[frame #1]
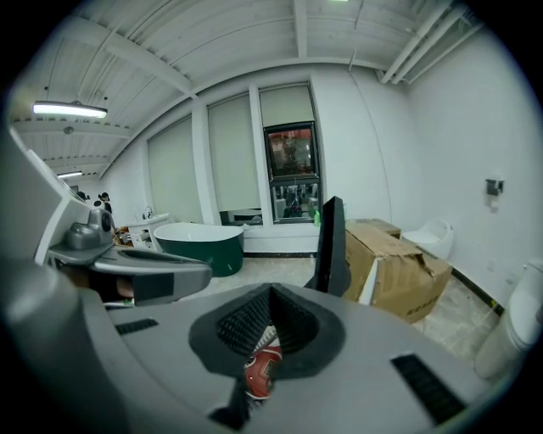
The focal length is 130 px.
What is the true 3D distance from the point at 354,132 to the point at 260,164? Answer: 1.26 metres
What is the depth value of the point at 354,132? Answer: 1.24 metres
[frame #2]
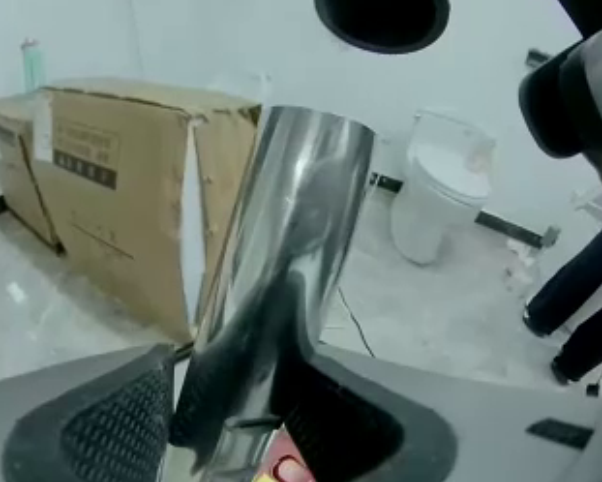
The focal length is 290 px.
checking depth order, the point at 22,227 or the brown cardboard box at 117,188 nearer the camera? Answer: the brown cardboard box at 117,188
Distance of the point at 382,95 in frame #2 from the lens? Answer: 1.73 metres
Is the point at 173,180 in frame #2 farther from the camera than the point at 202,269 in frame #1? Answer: yes
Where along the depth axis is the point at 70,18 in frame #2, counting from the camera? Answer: 0.83 metres
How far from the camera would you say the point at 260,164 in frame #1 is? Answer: 1.56 metres
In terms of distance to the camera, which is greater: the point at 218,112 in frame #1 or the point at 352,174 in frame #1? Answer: the point at 218,112 in frame #1
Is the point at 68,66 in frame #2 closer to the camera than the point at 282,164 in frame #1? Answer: yes
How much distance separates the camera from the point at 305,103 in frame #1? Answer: 1.42 metres
